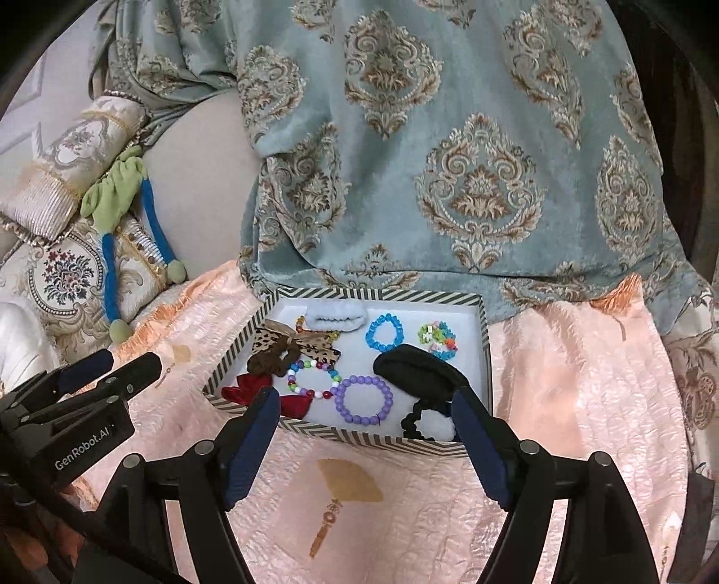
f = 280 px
Operator: If I'm looking through this camera, how far away is pixel [579, 373]?
Robot: 10.2 in.
Operator: Are the camera and pixel [314, 488] separated by more than 5 in?
Robot: Yes.
Operator: I'm trying to figure out if pixel [226, 413] or pixel [374, 221] is closer to the camera. Which?
Robot: Pixel [226, 413].
Operator: From the camera, how far is pixel [390, 179]?
Robot: 16.7 in.
